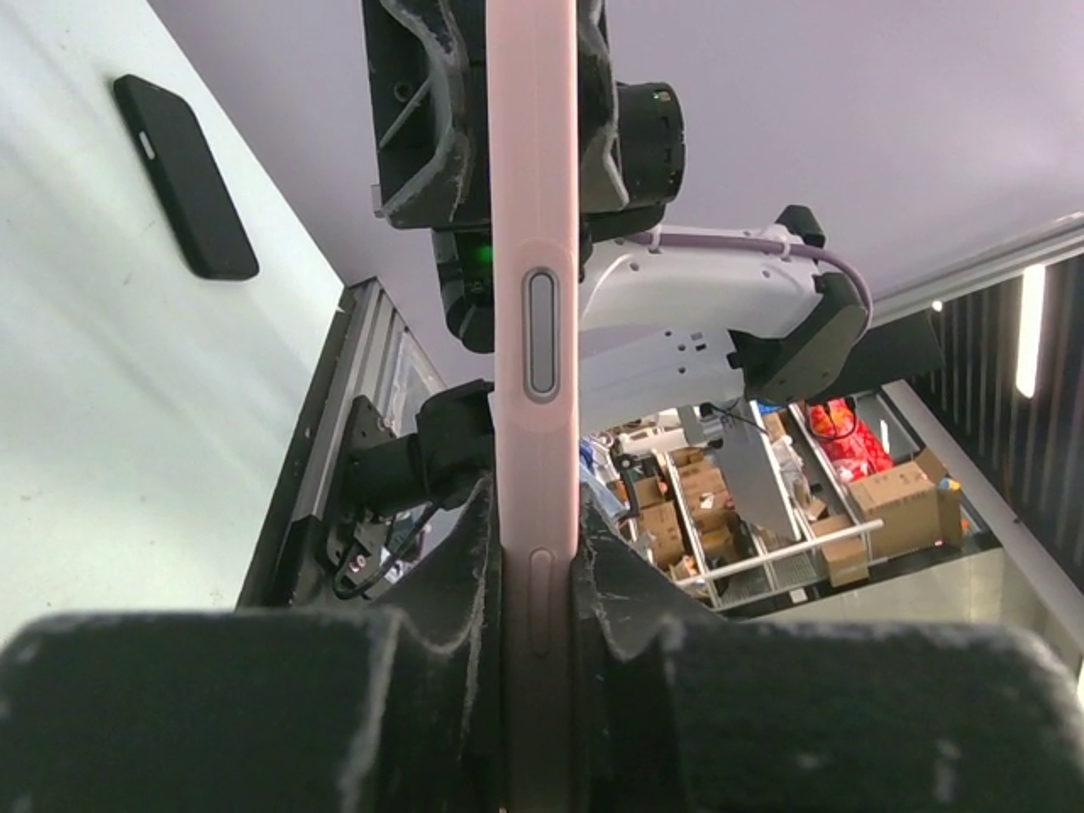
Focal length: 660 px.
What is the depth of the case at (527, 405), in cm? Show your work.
Actual size ≈ 1.2 cm
Edges: (496, 406), (578, 405)
Apparent size = √((578 - 496)² + (406 - 405)²) = 82 px
Distance from the camera = focal length · actual size / apparent size = 660 · 1.2 / 82 = 9.7 cm
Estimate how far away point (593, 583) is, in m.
0.09
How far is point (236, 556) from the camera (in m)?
0.42
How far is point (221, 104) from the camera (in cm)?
66.0
